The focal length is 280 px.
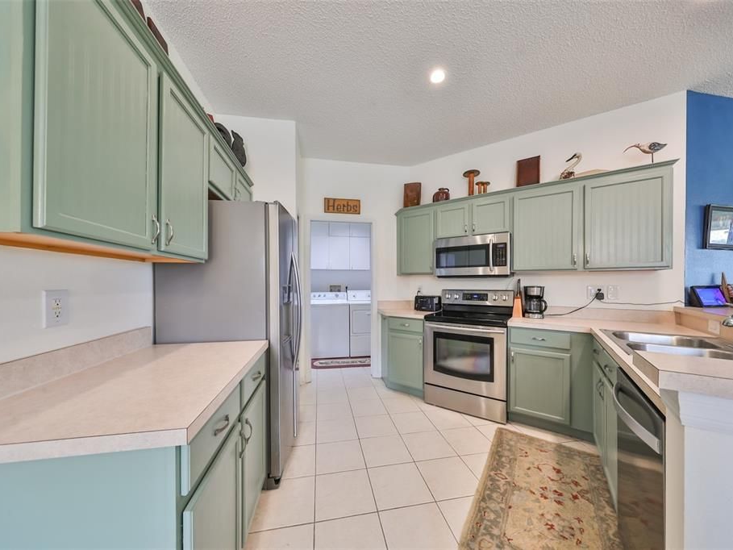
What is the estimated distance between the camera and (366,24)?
5.26ft

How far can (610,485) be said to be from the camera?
1.50m

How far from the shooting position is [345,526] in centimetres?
140

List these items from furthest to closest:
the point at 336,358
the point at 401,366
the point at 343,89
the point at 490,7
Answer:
the point at 336,358 > the point at 401,366 > the point at 343,89 > the point at 490,7

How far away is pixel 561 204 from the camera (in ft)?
7.87

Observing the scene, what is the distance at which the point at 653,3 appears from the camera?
1.46m

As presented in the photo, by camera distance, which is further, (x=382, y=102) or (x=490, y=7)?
(x=382, y=102)

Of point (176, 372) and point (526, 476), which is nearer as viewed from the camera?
point (176, 372)

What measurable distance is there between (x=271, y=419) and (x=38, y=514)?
3.49 feet

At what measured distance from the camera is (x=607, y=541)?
129cm

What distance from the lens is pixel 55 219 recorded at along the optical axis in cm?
67

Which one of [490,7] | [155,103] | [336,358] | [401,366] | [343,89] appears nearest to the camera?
[155,103]

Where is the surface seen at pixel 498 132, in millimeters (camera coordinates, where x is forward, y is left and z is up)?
(2790, -1343, 1434)

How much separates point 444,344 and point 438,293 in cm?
80

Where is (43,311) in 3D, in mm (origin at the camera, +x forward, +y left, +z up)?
(955, 1079, -123)

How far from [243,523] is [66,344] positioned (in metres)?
1.00

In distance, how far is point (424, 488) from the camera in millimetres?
1643

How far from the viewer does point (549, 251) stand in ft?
8.08

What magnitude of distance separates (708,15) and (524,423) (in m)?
2.87

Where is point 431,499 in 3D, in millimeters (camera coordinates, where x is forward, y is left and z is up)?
(1561, -368, -1263)

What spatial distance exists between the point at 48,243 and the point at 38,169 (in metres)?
0.32

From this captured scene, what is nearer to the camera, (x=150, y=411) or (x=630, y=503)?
(x=150, y=411)

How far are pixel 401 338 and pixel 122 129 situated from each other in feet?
8.80
